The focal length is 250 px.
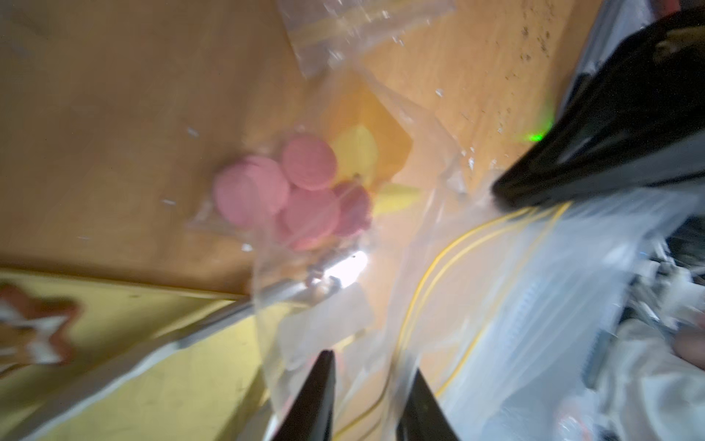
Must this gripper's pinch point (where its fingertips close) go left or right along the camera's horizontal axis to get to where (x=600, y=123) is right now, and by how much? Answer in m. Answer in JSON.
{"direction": "right", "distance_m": 0.099}

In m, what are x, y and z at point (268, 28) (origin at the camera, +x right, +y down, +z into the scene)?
(-0.066, -0.130, 0.176)

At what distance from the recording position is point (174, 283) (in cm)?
17.5

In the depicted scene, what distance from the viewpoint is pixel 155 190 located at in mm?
161

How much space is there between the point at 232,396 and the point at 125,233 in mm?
145

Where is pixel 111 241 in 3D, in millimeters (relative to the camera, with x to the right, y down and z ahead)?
(-157, 11, 154)

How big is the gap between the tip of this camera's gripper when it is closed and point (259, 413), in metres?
0.189

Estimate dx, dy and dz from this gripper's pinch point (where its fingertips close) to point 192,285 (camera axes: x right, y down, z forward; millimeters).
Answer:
(-124, -8, 86)

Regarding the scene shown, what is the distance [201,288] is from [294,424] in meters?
0.160

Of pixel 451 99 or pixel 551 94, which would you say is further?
pixel 551 94

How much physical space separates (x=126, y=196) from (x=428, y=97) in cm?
25.9

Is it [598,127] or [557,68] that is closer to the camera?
[598,127]

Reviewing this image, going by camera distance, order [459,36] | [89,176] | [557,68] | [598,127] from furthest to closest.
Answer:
[557,68], [459,36], [89,176], [598,127]

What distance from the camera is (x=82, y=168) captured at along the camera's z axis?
0.143 meters

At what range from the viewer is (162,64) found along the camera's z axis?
152mm

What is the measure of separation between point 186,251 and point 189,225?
17mm

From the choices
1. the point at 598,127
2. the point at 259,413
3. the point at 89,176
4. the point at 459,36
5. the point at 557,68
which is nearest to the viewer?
the point at 598,127

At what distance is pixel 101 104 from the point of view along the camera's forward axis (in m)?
0.143

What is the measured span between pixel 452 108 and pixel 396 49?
3.49 inches

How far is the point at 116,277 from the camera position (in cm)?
15.9

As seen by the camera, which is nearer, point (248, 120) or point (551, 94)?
point (248, 120)

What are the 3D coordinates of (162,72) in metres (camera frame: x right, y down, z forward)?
(-0.124, -0.087, 0.153)

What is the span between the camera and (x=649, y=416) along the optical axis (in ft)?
1.838

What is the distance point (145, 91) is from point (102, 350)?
156mm

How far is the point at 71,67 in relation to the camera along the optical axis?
13.5cm

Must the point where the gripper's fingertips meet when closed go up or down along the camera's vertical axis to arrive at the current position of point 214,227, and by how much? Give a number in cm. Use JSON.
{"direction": "up", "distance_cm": 4.8}

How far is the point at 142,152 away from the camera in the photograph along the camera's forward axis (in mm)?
155
